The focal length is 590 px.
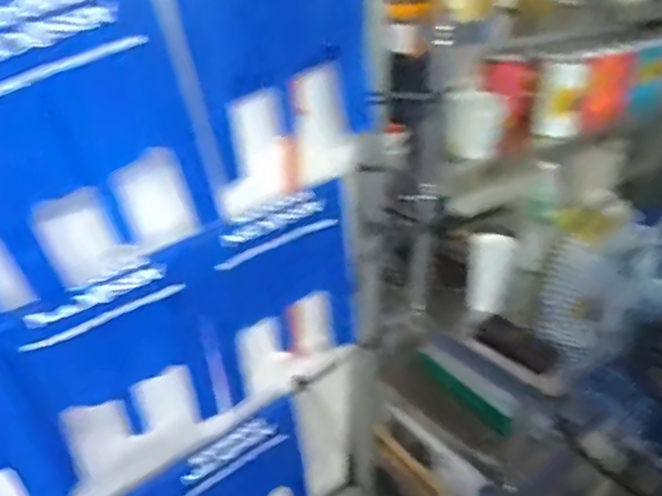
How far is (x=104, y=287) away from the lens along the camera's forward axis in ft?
3.035

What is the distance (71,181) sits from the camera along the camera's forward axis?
0.841 m

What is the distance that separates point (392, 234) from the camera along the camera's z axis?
127.8 cm

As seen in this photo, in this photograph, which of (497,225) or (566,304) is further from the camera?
(497,225)

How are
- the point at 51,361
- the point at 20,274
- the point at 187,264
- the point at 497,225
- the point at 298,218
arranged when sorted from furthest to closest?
the point at 497,225
the point at 298,218
the point at 187,264
the point at 51,361
the point at 20,274

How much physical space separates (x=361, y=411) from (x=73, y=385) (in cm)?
78.4

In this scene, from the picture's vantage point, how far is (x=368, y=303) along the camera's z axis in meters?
1.402

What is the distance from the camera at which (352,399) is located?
1507mm

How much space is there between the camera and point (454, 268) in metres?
1.330

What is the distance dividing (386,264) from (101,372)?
635 millimetres

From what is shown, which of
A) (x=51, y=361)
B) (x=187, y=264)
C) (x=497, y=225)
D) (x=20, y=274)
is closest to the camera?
(x=20, y=274)

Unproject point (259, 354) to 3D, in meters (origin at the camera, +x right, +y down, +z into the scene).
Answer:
(-0.154, 0.228, 1.269)

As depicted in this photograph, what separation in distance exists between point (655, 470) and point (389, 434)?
0.918 meters

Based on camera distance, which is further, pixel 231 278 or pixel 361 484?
pixel 361 484

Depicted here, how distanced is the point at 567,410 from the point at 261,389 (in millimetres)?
606

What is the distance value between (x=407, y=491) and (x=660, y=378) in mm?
972

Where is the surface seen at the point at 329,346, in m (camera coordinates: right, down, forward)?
(-0.005, 0.228, 1.383)

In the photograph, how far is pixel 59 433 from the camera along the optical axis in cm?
98.1

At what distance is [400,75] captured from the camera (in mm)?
1137

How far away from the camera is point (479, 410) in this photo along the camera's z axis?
147.9cm

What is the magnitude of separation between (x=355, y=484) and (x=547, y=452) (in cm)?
48.9

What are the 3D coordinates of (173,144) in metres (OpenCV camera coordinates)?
(-0.241, -0.158, 0.894)

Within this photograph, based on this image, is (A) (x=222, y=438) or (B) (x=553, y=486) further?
(B) (x=553, y=486)
